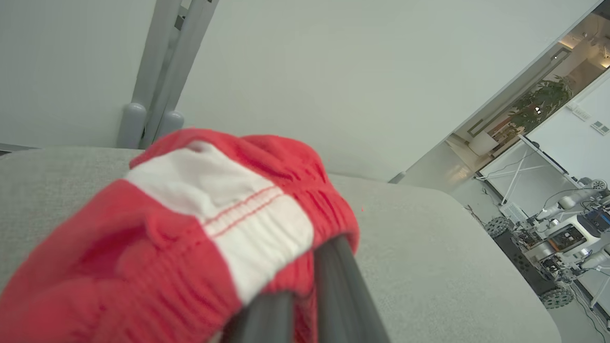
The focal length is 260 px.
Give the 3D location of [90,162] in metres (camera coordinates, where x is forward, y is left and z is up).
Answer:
(0.222, 0.198, 0.008)

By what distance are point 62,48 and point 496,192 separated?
3919mm

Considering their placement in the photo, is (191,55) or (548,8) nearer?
(191,55)

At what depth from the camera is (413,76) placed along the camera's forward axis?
2.300ft

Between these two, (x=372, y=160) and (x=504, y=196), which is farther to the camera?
(x=504, y=196)

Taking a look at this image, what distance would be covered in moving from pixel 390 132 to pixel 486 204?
2778mm

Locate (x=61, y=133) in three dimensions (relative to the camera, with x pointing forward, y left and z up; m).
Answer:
(0.472, 0.485, 0.075)

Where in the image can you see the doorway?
(581,50)

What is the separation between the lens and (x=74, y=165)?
0.213 m

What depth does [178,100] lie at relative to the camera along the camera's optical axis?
20.37 inches

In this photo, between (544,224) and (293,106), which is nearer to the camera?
(293,106)

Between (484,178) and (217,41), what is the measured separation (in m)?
3.804

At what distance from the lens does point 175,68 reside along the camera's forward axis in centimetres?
46.7

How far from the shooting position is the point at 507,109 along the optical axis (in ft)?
11.670

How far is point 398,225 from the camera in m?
0.452

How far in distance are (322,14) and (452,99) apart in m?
0.583

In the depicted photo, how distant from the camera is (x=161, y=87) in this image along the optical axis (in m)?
0.483

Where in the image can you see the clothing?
[170,228]

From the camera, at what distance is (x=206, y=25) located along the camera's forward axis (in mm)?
430
